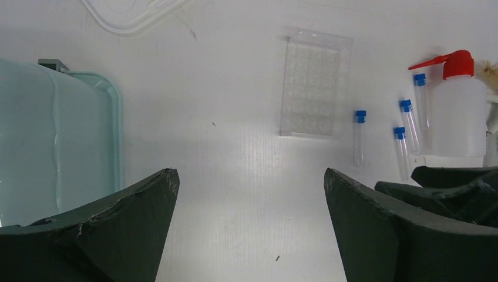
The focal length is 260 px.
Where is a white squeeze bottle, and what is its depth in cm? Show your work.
Pixel: (457, 128)
Edge pixels: (441, 55), (469, 156)
Apparent size = sqrt((469 - 441)^2 + (156 - 55)^2) = 105 px
Actual size: about 14.5 cm
Depth = focal length * actual size / apparent size = 260 * 14.5 / 105 = 35.9 cm
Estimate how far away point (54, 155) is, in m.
0.192
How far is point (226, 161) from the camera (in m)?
0.329
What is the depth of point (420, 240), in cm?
6.3
